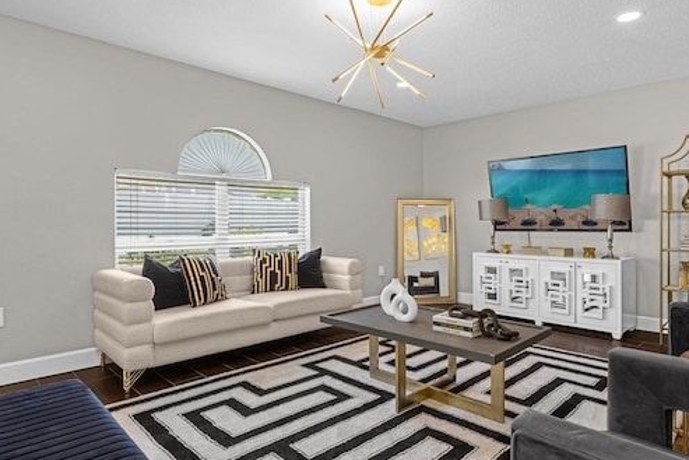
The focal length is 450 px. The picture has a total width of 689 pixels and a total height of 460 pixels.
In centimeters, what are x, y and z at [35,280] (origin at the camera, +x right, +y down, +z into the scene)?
(-218, 36, 337)

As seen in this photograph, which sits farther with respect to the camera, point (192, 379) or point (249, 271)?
point (249, 271)

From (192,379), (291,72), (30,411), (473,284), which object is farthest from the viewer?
(473,284)

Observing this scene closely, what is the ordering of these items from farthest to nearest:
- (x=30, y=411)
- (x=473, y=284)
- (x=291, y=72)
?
(x=473, y=284) → (x=291, y=72) → (x=30, y=411)

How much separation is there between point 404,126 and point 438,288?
2270mm

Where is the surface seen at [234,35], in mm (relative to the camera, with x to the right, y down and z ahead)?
(-805, -1435, 3400)

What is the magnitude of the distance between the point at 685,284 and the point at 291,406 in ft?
11.8

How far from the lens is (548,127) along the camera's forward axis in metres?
5.00

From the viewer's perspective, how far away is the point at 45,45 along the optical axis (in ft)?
11.1

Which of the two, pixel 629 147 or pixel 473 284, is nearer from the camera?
pixel 629 147

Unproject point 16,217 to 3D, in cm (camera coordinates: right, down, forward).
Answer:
(-226, -9, 329)

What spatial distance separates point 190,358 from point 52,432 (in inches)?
70.5

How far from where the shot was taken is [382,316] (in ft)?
9.79

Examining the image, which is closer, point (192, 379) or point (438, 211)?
point (192, 379)

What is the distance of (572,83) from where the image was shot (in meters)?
4.26

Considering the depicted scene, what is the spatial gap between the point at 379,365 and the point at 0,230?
9.13 ft

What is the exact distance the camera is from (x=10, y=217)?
10.7 ft

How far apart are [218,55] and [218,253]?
1800mm

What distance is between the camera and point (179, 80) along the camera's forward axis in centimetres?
405

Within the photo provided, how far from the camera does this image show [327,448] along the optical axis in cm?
217

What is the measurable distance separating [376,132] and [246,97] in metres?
1.86

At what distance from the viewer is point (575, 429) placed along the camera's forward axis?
103 cm

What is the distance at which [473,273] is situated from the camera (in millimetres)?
5467
